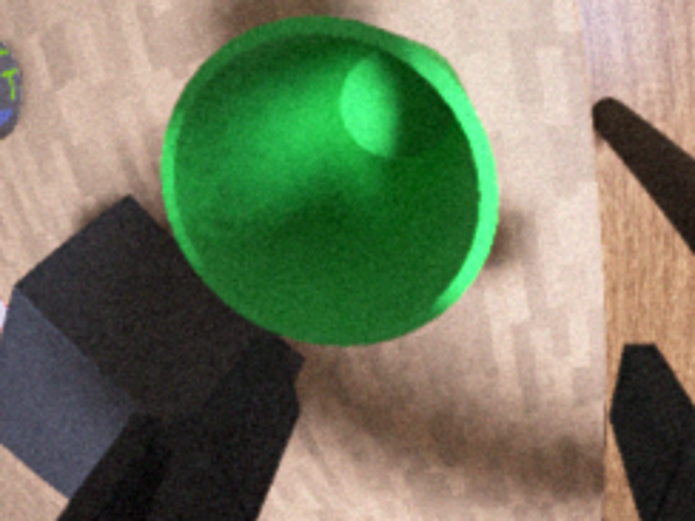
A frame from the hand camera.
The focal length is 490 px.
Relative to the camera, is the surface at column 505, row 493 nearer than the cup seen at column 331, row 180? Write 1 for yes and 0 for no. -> 0
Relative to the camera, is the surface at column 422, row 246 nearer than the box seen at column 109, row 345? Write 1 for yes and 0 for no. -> 1
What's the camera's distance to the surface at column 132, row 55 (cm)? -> 18.5 cm.
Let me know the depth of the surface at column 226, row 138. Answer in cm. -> 10.9 cm.
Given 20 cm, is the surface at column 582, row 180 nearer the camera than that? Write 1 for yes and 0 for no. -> 1
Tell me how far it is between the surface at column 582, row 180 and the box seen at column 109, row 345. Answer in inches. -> 7.2 in.
